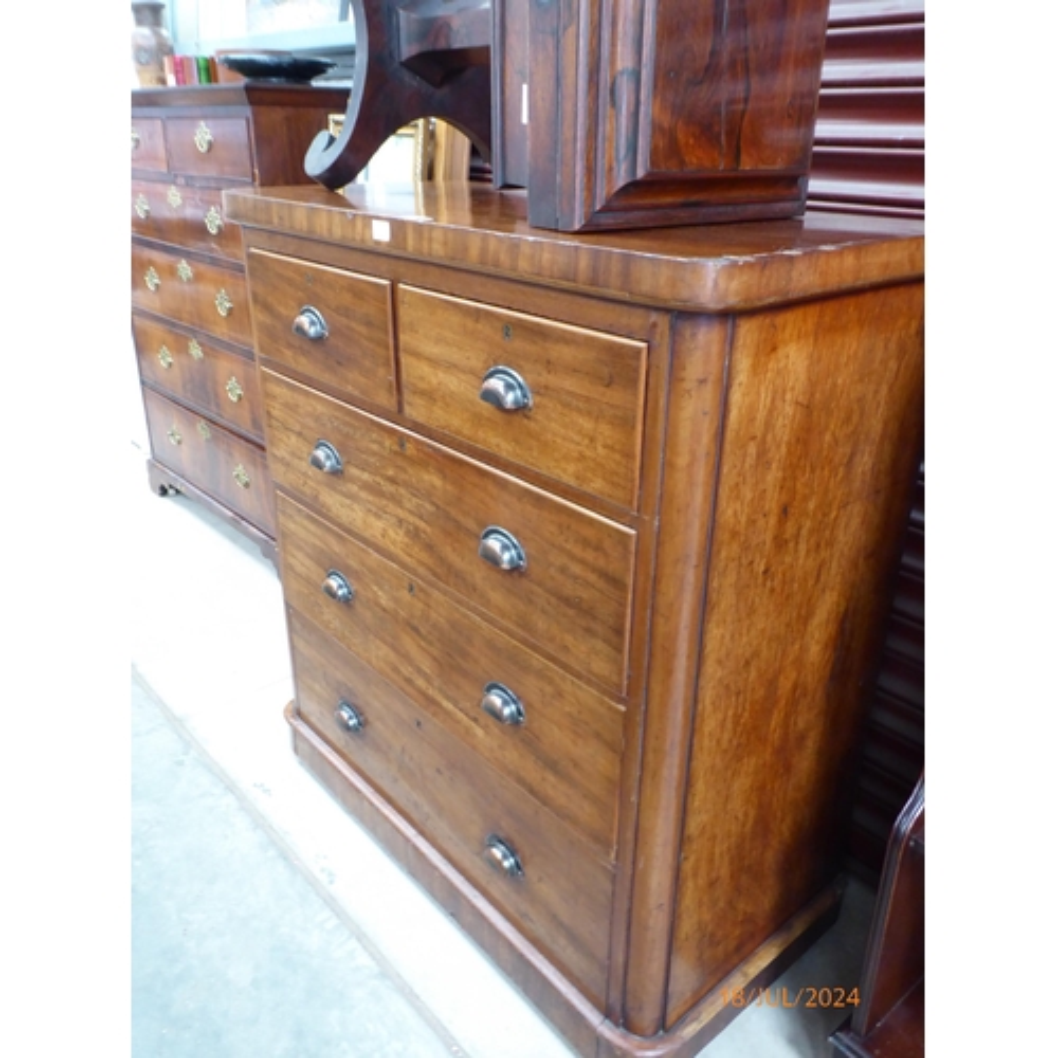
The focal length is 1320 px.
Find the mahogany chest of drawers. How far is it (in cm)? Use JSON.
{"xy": [208, 280], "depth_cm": 306.1}
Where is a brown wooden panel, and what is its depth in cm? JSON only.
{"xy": [790, 610], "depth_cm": 175.0}
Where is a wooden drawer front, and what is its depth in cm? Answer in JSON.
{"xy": [464, 809], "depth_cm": 206.8}
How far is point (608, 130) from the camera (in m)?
1.602
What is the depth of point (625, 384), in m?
1.541
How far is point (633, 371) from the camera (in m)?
1.529
